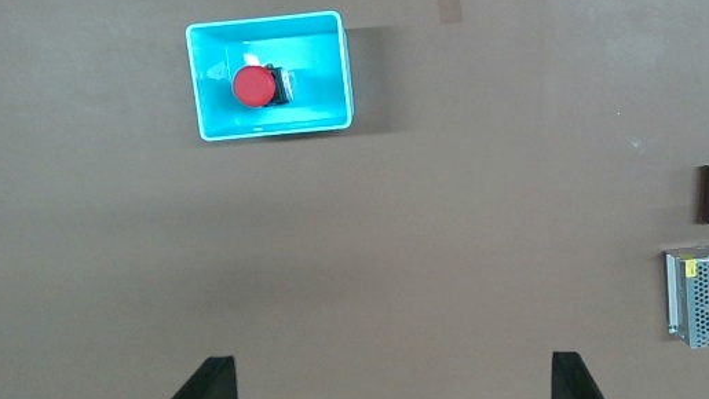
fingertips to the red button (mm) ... 381
